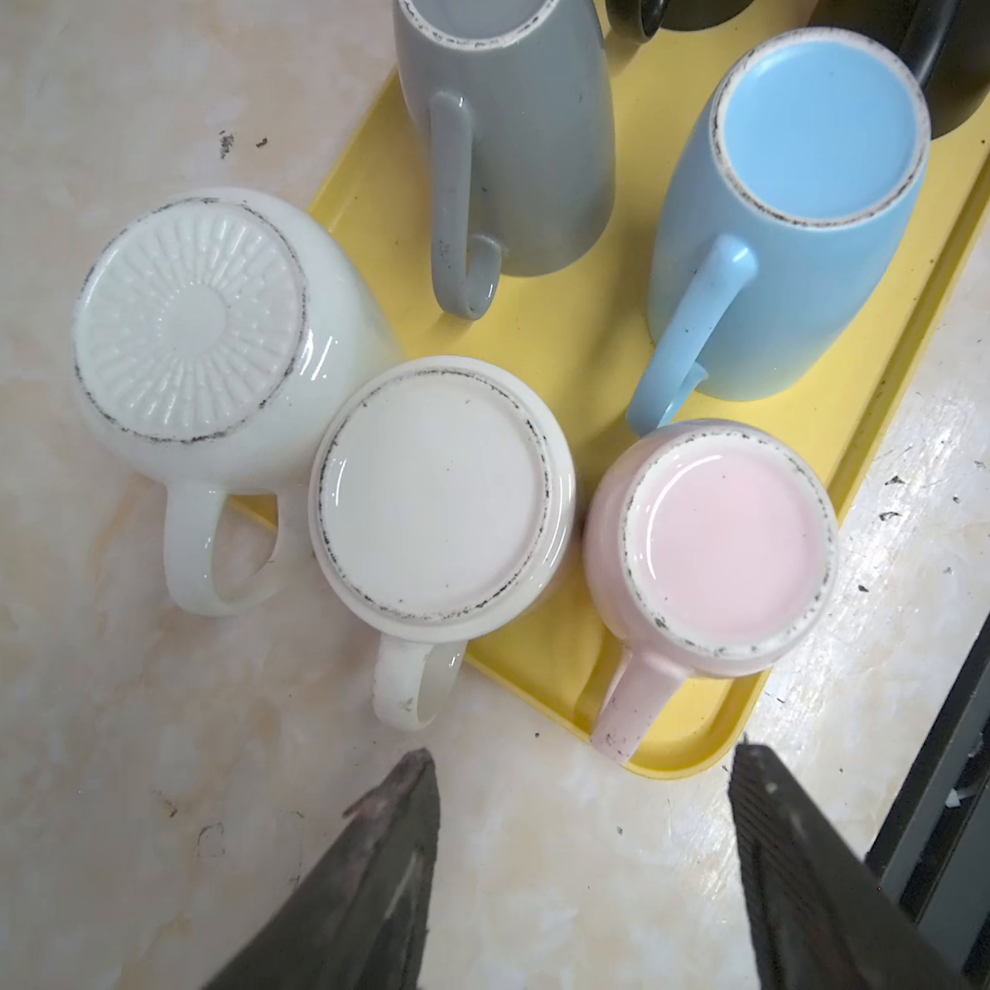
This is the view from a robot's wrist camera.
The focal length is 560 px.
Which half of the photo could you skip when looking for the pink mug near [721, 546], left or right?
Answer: Left.
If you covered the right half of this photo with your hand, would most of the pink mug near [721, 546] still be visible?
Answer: No.
